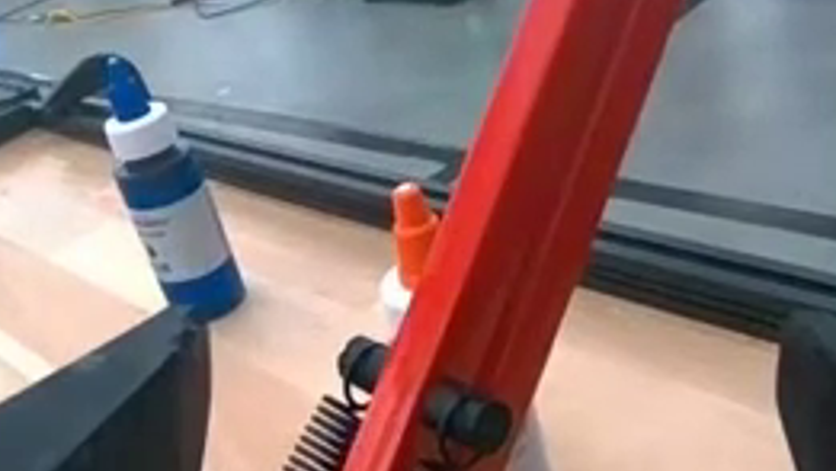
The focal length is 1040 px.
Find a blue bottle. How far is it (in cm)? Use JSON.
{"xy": [158, 171], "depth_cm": 42.9}
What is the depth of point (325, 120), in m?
2.841
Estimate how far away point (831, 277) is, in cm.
34.9
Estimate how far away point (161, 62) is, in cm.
367.3
